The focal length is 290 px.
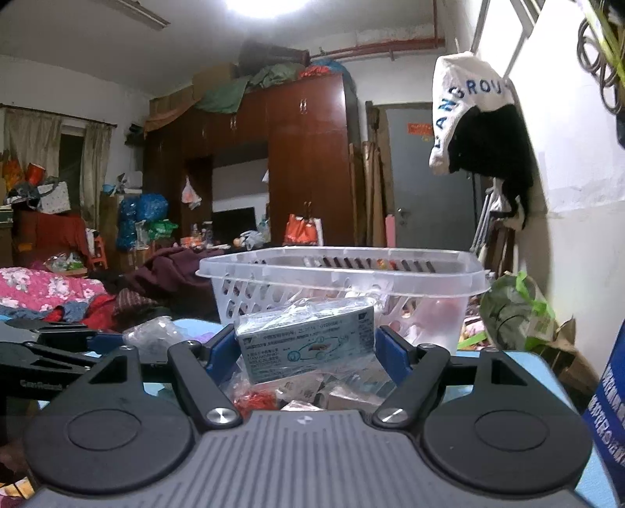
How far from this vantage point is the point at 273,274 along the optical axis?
0.800 ft

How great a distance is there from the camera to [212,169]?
11.111ft

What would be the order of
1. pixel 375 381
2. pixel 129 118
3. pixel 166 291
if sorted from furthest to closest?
pixel 129 118 > pixel 166 291 > pixel 375 381

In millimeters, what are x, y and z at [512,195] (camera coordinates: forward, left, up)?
(1003, -864, 274)

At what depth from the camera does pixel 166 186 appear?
3.15 meters

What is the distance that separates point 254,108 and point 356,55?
4.283 feet

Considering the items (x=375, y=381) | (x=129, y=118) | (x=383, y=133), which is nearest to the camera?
(x=375, y=381)

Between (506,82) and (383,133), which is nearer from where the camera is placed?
(506,82)

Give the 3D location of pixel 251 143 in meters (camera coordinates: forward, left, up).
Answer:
(2.678, 0.573, 1.146)

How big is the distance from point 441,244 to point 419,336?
2.52 metres

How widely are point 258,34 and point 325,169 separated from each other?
1.91 metres

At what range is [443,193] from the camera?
2.40m

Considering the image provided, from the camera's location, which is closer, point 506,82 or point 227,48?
point 506,82

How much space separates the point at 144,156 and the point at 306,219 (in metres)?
2.50

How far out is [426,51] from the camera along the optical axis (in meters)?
2.39

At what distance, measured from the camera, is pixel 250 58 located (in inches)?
101.24

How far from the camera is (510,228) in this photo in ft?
3.78

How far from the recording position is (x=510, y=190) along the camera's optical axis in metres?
1.00

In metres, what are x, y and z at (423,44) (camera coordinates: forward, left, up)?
(2.298, -1.213, 2.297)

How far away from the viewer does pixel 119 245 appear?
9.625ft

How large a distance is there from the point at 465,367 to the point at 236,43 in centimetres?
373.0

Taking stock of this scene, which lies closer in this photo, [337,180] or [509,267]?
[509,267]

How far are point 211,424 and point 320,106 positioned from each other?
2.72 m
